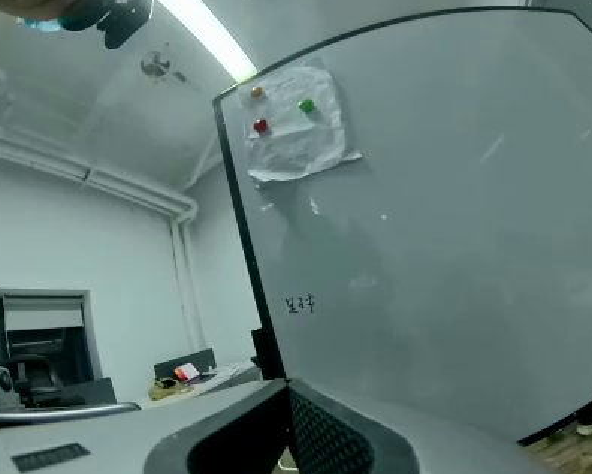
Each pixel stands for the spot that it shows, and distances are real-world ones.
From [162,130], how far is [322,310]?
301.5cm

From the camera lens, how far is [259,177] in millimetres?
425

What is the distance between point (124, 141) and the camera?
2.271 metres

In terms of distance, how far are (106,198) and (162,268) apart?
106.2 cm

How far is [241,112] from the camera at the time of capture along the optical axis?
19.41 inches

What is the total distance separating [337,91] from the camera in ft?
1.378

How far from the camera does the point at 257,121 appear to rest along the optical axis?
17.93 inches

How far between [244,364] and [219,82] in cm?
307.1

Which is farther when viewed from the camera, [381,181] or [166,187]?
[166,187]

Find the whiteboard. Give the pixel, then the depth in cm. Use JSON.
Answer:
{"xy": [483, 228], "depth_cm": 29.3}

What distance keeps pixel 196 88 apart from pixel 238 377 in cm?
266.4

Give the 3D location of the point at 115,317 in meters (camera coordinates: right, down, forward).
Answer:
(-1.724, 0.713, 1.709)

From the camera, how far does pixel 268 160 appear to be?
0.435 metres

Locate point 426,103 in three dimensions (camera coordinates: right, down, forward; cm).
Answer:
(23.5, -24.9, 36.2)

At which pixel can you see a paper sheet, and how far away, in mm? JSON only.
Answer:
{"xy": [292, 123], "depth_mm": 437}

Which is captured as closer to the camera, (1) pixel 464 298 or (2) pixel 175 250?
(1) pixel 464 298

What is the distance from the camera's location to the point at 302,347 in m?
0.337

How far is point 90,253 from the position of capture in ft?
5.780

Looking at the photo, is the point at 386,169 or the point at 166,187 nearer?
the point at 386,169
